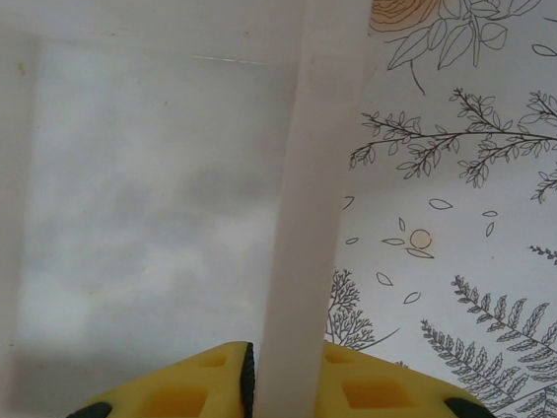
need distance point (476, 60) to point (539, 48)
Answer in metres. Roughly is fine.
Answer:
0.02
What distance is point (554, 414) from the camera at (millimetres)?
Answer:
141
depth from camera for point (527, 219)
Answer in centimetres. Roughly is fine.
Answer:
14
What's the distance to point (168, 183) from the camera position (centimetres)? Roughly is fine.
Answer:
14
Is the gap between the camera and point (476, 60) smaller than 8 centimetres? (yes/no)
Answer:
no
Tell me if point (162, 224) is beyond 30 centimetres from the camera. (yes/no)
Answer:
no
